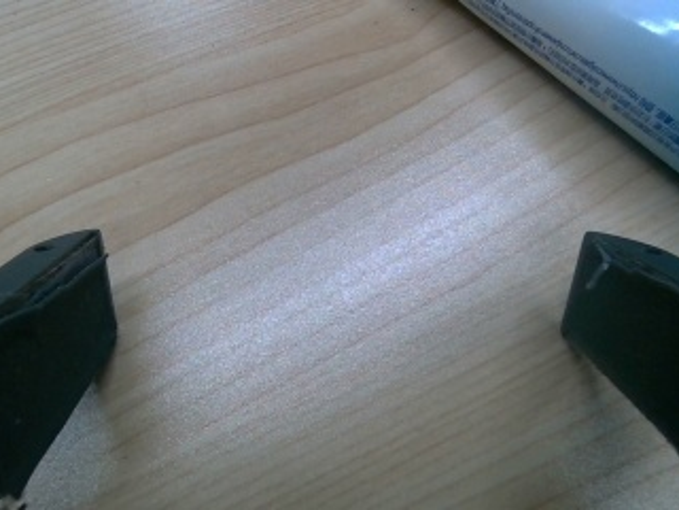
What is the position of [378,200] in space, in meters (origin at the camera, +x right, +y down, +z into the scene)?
(0.009, -0.013, 0.111)

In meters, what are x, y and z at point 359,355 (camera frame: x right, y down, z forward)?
(0.004, 0.021, 0.097)

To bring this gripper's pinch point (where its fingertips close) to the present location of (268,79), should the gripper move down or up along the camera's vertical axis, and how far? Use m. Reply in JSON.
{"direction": "up", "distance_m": 0.042}

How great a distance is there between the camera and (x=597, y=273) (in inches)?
2.92

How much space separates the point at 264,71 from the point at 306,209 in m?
0.043

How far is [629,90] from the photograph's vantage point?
0.355 ft

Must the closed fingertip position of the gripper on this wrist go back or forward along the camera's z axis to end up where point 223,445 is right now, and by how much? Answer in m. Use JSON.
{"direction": "back", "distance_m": 0.020}

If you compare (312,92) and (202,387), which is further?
(312,92)

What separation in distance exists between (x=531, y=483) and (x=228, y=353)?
0.065 meters

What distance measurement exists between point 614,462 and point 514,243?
4.8cm

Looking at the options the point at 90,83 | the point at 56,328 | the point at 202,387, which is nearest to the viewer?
the point at 56,328

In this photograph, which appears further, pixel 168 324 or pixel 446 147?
pixel 446 147

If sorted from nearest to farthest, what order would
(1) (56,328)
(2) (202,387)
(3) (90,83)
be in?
1. (1) (56,328)
2. (2) (202,387)
3. (3) (90,83)

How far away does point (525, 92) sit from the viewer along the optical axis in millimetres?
128

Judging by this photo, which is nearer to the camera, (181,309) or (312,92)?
(181,309)

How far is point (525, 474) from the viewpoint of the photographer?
0.092 metres

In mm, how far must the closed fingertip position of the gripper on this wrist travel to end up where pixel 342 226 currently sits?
4

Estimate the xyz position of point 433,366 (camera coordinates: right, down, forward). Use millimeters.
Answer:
(20, 23, 98)

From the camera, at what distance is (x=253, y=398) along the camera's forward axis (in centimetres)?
9.2

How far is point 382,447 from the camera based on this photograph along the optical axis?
0.299 feet

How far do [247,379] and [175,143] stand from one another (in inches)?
2.40

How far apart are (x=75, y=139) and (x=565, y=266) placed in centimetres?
12.2

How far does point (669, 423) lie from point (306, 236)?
0.072m

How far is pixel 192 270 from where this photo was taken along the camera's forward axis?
0.331 ft

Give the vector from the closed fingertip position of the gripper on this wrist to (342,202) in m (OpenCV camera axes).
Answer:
(0.003, -0.008, 0.002)

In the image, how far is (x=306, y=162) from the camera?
11.4 centimetres

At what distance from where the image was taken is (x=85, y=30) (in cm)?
12.4
